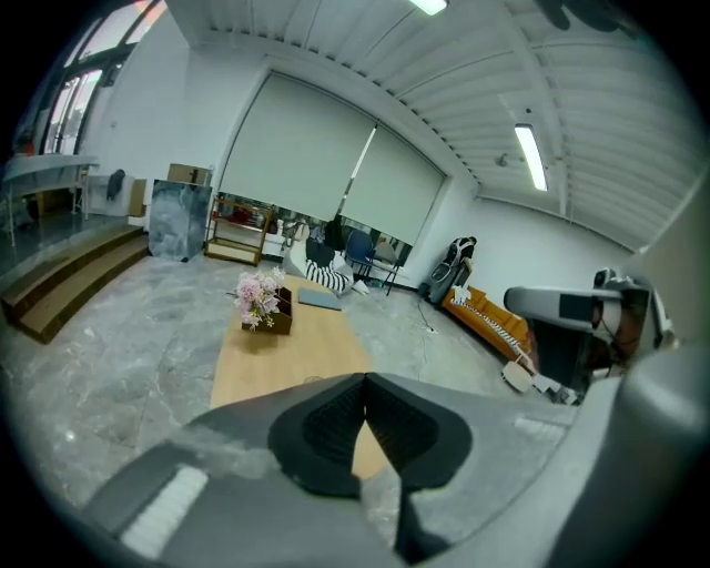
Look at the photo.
Input: From this vantage point, how far off is the point at (504, 255)?
Output: Approximately 2.50 m
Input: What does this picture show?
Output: A fisheye view from behind a dark gripper shows a bright room with a marble-patterned floor, a long wooden table holding pink flowers, large windows, and an orange-brown sofa to the right.
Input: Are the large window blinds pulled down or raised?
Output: The large window blinds are pulled down, covering most of the windows.
Input: Between the point at (287, 219) and the point at (442, 321), which is further from where the shot was taken?
Output: The point at (442, 321)
Input: Give me the range from the camera to the table located at (279, 356).
Output: Approximately 0.45 m
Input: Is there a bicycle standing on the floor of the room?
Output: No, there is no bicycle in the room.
Input: For my depth test, please say which of the point at (364, 159) and the point at (429, 311) is the farther object.
Output: The point at (429, 311)
